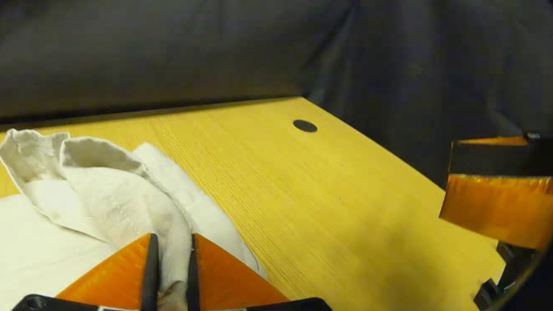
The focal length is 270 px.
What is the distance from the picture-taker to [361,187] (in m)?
0.42

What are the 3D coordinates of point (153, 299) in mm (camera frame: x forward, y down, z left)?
(81, 64, 39)

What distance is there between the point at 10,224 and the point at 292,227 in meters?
0.29

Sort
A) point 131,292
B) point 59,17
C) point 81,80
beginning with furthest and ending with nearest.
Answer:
point 81,80 > point 59,17 > point 131,292

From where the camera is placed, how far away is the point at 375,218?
1.210 ft

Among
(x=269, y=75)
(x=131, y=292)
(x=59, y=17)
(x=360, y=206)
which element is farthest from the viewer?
(x=269, y=75)

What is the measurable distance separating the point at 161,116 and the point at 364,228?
14.48 inches

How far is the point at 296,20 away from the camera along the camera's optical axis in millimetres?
467

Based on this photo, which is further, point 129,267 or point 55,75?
point 55,75

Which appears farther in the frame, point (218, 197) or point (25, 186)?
point (218, 197)

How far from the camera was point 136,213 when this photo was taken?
0.474ft

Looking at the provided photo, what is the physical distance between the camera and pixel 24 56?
0.652 feet

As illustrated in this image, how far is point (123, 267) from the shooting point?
0.314 feet

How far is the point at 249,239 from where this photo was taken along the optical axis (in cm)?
27.7

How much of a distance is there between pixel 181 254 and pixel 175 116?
0.34m

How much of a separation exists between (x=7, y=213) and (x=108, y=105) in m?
0.25

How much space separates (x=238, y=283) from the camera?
10.2cm

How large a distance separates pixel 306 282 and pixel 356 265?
0.243ft

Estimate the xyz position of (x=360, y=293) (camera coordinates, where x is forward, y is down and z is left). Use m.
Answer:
(0.256, 0.171, -0.109)

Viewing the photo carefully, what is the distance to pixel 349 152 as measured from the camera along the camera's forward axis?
0.51 meters

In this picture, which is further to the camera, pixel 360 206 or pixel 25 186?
pixel 360 206

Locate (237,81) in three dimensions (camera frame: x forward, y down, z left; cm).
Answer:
(46.1, -15.0, 6.6)

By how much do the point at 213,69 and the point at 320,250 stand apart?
34.5 cm
